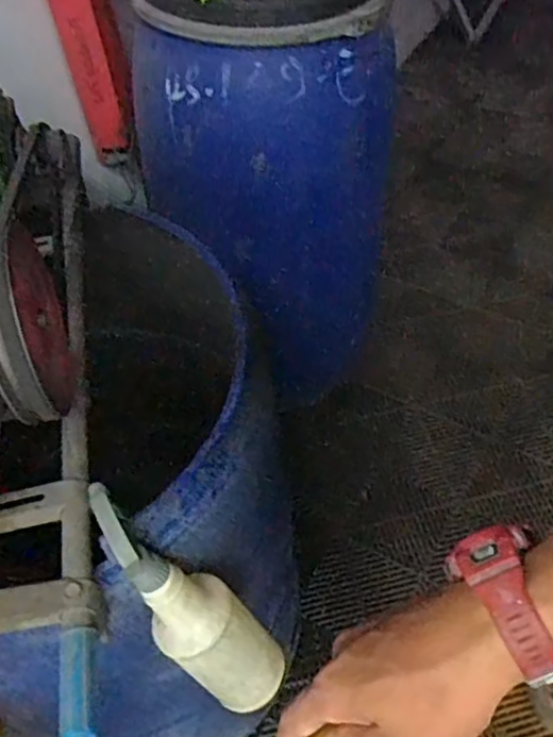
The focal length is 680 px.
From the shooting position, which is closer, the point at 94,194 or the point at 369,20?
the point at 369,20

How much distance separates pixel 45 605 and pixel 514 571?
0.39m

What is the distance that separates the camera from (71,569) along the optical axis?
583mm

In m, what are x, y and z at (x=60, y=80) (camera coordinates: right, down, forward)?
(-0.409, -0.545, 1.277)

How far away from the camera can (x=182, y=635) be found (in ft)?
2.09

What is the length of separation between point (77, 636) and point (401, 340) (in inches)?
52.13

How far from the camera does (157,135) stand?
45.12 inches

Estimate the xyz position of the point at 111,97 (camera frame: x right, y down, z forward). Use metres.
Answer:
(-0.303, -0.498, 1.239)

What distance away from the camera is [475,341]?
176.5 centimetres

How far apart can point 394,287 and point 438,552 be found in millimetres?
676

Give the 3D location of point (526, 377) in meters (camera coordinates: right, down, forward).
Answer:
(0.642, 0.022, 1.730)

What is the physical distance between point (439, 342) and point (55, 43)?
1118mm

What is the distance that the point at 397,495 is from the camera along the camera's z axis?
1509 millimetres

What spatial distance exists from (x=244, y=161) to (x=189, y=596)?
759 millimetres

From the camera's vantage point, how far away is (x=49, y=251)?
0.82 m

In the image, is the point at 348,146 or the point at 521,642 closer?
the point at 521,642

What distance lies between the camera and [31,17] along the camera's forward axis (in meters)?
1.18

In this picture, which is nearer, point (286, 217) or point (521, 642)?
point (521, 642)

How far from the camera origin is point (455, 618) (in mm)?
347

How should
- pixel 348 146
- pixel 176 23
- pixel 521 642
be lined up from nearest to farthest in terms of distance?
pixel 521 642 → pixel 176 23 → pixel 348 146

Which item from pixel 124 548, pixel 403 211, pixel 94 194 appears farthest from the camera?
pixel 403 211

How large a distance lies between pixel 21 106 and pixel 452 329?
1131mm

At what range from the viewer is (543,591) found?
32.8 cm
